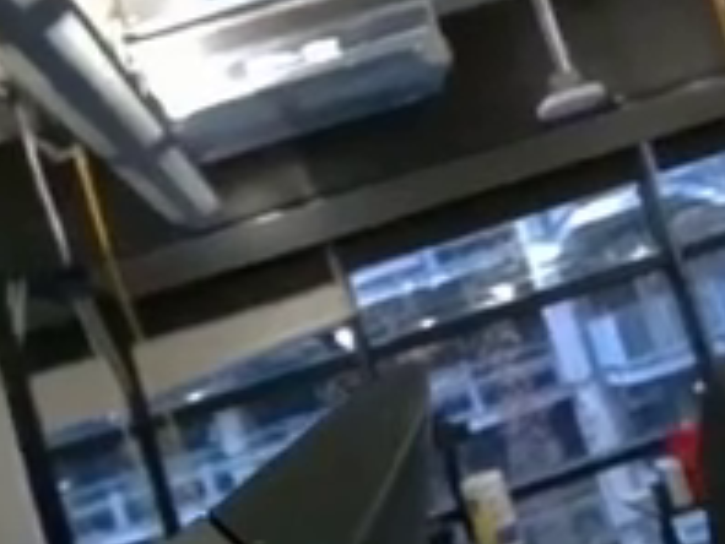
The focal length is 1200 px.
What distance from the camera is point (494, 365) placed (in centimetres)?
500.6

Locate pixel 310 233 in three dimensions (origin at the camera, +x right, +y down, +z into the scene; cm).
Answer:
(-20.8, -17.2, 522.1)

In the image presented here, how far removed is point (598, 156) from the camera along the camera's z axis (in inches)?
201.68

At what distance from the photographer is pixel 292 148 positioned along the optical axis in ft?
17.42

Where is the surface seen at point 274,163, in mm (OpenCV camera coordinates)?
(-373, -481, 5311)

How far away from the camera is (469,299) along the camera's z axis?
16.642ft

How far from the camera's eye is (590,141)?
512.4 centimetres

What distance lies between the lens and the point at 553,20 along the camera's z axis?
17.400 feet

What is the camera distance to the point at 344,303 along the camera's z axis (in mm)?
5172

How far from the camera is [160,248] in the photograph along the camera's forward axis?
5.31 meters

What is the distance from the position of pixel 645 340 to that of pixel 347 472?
5006 millimetres

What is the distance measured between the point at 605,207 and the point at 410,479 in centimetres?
511.2

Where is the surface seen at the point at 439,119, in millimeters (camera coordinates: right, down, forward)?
(349, -674, 5252)

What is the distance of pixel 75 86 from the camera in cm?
294.6

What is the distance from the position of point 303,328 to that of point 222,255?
0.48m
